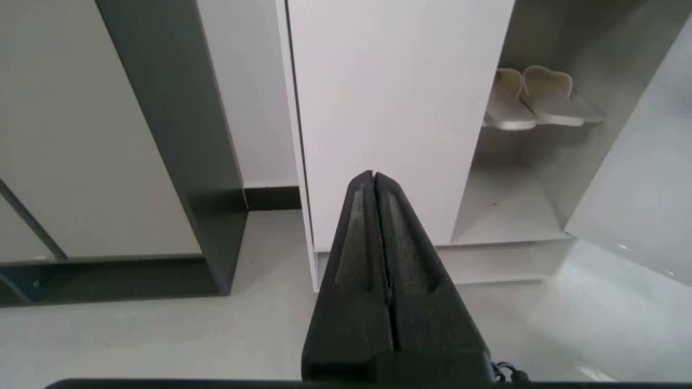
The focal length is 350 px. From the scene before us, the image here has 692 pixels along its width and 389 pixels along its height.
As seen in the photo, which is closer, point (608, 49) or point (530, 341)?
point (608, 49)

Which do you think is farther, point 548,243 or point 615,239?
point 548,243

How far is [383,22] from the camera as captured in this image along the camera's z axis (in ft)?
1.288

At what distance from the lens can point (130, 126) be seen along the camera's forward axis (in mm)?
463

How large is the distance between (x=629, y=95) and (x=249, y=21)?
609 mm

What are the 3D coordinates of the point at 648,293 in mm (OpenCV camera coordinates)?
(628, 194, 732)

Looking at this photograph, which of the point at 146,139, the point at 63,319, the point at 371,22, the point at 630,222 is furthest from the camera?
the point at 63,319

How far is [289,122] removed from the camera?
2.529 feet

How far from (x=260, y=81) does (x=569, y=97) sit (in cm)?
55.7

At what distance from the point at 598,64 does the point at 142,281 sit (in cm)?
90.3

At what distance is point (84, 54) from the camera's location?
15.82 inches

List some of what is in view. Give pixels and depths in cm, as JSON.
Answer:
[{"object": "white slippers", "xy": [542, 97], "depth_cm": 58.5}]

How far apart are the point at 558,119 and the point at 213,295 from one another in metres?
0.692

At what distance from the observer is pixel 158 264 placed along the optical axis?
709mm

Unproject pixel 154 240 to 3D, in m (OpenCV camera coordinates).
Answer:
(-0.315, 0.070, 0.605)

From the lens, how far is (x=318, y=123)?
1.558 ft

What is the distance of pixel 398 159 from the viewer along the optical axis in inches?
20.30

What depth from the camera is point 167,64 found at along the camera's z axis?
1.650 feet
